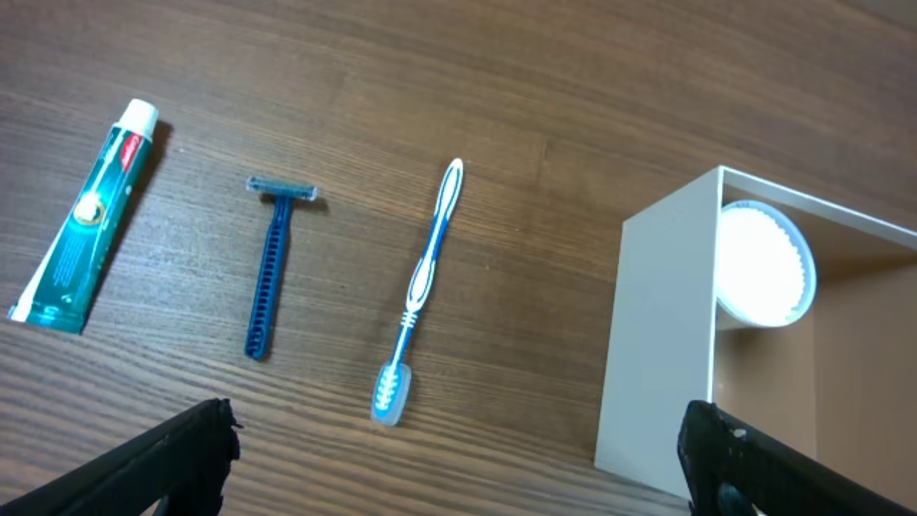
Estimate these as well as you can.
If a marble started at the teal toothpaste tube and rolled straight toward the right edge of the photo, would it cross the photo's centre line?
yes
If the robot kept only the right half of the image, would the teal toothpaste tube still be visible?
no
